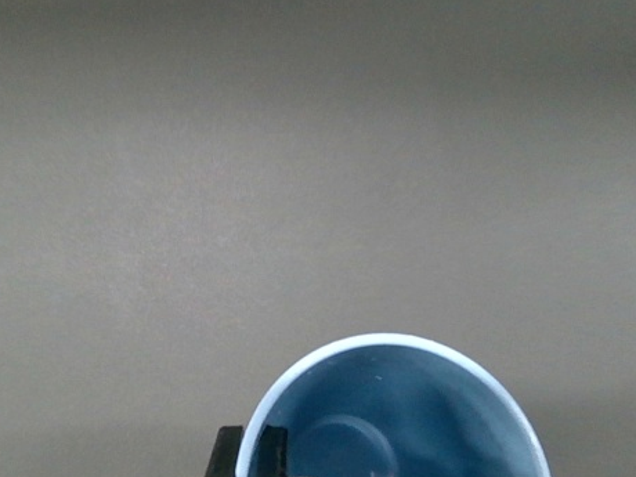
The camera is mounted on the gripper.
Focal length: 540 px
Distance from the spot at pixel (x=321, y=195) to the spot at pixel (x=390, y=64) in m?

0.100

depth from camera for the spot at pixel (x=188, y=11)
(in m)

0.368

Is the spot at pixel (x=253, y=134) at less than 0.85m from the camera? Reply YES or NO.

YES

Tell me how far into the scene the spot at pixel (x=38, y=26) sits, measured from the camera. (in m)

0.362

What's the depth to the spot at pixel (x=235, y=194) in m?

0.348

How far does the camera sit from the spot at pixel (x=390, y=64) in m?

0.367

